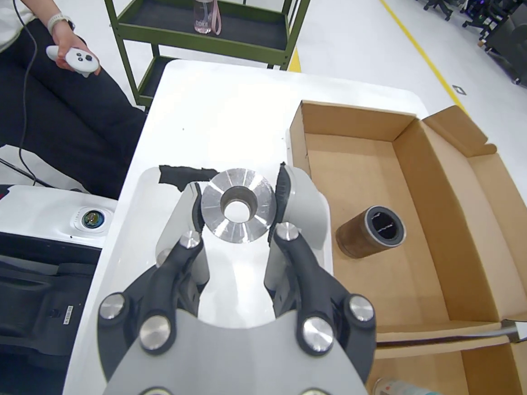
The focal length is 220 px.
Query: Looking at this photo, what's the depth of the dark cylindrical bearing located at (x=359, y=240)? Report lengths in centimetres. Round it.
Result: 26 cm
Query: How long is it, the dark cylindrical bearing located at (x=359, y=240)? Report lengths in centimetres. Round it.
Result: 8 cm
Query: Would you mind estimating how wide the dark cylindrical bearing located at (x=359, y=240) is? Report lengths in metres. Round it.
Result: 0.05 m
